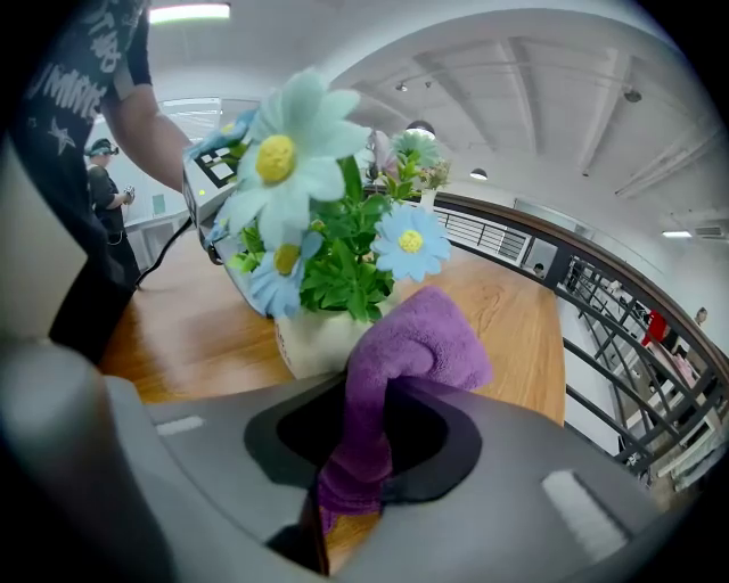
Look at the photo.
Measured point to point, the purple cloth at (393, 375) and the surface at (406, 280) are 27 centimetres apart.
Relative to the camera, the surface at (429, 302) sits at a depth of 10 centimetres.
In camera coordinates, the purple cloth at (393, 375) has a depth of 9 centimetres.
Between the surface at (406, 280) and the surface at (247, 374), the one more in the foreground is the surface at (247, 374).
